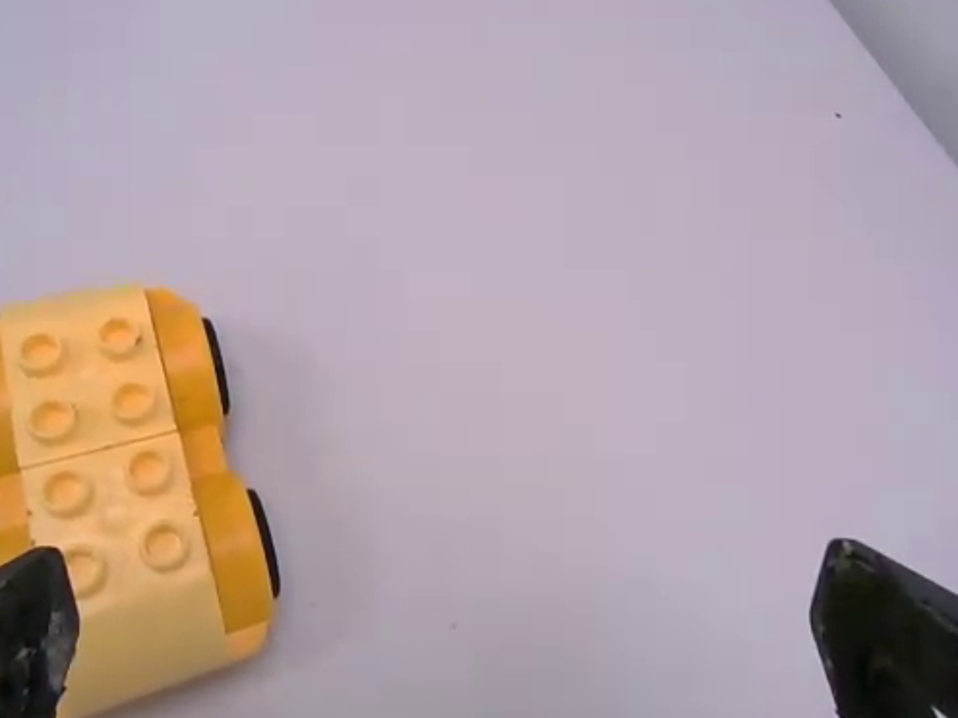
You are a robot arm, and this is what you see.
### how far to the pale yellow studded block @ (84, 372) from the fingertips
about 106mm

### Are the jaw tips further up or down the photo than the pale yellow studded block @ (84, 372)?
down

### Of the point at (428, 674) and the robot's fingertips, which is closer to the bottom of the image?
the point at (428, 674)

